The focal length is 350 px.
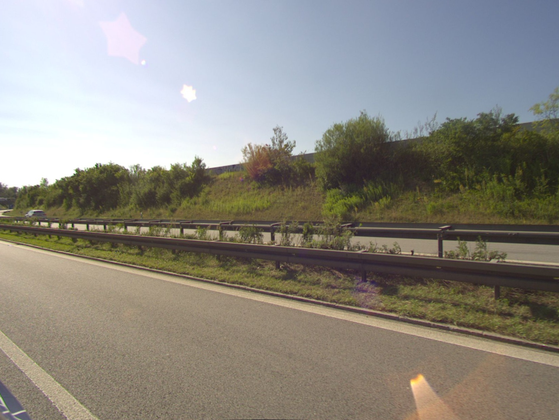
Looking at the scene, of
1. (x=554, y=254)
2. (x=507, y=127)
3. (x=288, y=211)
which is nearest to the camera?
(x=554, y=254)

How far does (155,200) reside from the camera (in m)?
45.8

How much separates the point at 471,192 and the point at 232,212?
20120 millimetres

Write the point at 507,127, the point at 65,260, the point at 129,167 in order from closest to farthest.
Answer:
1. the point at 65,260
2. the point at 507,127
3. the point at 129,167

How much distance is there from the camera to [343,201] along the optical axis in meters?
26.4

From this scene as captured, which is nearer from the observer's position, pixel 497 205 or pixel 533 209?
pixel 533 209

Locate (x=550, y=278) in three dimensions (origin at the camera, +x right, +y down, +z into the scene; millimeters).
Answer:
(3271, 805, 4343)

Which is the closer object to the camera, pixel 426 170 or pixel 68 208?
pixel 426 170

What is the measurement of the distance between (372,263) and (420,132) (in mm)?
24410

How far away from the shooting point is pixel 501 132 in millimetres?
25403

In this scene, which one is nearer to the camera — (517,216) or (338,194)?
(517,216)

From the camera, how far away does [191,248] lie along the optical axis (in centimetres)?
882

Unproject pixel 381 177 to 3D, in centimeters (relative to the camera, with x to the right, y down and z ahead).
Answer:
(779, -241, 2692)

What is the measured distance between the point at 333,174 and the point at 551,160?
44.8 ft

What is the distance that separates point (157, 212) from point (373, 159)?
2827 cm

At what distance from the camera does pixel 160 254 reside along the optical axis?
10393 mm

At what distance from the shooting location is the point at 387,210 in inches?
933

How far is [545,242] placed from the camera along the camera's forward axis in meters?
5.67

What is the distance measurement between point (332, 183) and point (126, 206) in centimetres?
3566

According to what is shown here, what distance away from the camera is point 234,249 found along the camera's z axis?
7.85 meters

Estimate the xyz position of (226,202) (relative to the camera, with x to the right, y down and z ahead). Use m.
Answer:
(-5.50, -0.74, 36.18)

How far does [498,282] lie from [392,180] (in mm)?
22641

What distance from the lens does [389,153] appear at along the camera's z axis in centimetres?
3045
